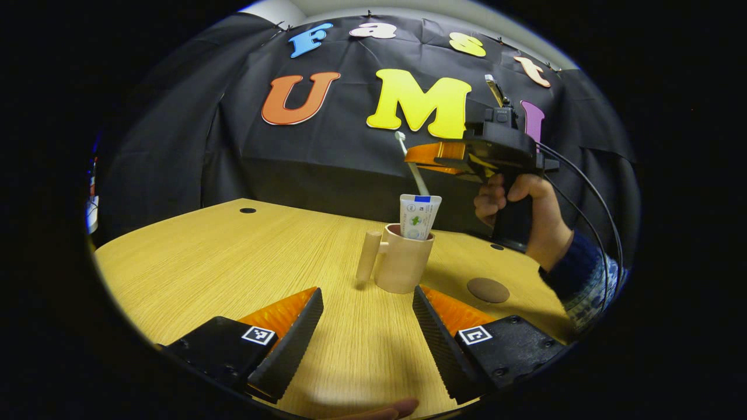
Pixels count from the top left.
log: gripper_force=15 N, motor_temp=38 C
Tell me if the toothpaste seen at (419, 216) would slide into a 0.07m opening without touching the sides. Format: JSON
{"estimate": true}
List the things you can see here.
Mug, tube, wooden table, grippers, hand, colorful letters, black backdrop
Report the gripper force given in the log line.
The gripper force is 15 N.
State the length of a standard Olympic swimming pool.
50 meters
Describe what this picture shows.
A fisheye view shows a wooden table with a tube standing in a beige mug, while a person holds a second gripper near it in front of a black backdrop with colorful letters.
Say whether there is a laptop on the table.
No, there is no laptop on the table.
